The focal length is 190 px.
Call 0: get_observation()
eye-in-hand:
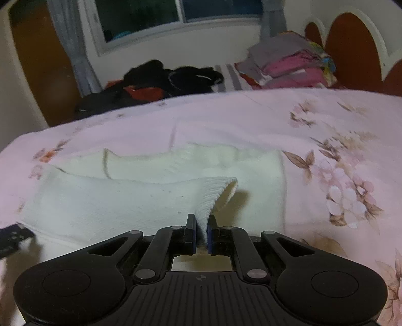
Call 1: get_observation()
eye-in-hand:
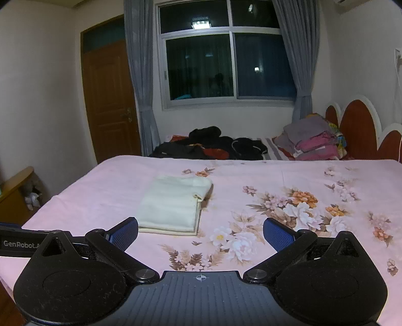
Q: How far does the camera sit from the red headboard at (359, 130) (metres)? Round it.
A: 1.25 m.
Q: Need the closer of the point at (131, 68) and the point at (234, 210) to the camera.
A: That would be the point at (234, 210).
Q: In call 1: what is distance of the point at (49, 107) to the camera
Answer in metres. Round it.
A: I'd estimate 1.74 m.
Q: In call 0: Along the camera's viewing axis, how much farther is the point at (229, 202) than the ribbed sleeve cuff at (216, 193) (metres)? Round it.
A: It's 0.05 m deeper.
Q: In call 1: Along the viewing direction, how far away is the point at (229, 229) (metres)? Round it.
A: Estimated at 0.46 m.
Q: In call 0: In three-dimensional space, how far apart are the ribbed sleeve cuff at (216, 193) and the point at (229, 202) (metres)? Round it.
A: They're about 0.05 m apart.
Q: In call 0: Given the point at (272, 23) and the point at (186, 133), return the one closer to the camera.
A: Should be the point at (186, 133).
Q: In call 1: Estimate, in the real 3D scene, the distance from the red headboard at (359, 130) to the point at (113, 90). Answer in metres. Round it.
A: It comes to 2.83 m.
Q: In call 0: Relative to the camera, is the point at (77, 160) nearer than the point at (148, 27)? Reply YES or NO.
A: YES.
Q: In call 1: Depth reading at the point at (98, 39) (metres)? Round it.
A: Roughly 1.95 m.
